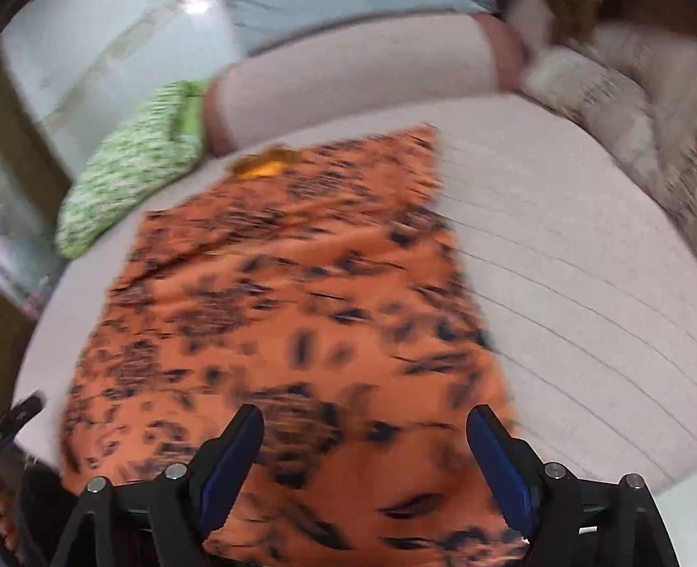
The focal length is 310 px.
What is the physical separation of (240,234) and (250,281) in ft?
0.257

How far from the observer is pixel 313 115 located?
0.626 m

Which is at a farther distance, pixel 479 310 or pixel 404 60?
pixel 404 60

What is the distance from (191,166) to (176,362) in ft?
1.772

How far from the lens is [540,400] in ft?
0.520

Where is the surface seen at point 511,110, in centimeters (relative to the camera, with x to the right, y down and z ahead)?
(29.2, -33.0, 45.2)

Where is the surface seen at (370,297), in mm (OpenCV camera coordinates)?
(17, 11, 244)

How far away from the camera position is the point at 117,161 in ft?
1.904

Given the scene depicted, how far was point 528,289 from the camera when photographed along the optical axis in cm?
21.5

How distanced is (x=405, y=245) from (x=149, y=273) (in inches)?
13.04

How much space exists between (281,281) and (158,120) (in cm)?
67.1

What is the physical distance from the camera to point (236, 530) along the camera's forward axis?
15.2cm

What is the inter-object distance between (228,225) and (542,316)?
34.8 centimetres

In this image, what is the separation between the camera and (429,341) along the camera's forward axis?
0.203 meters

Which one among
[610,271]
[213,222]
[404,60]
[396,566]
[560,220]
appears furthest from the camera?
[404,60]

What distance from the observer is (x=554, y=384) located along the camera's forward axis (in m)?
0.161

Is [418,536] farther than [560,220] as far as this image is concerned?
No

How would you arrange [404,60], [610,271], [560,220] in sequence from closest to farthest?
[610,271] → [560,220] → [404,60]

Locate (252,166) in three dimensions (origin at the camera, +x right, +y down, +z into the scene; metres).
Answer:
(-0.162, -0.200, 0.480)

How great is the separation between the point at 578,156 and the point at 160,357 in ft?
1.866

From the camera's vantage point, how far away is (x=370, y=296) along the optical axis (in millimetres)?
245

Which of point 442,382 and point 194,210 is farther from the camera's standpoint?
point 194,210

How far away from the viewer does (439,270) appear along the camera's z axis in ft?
0.788
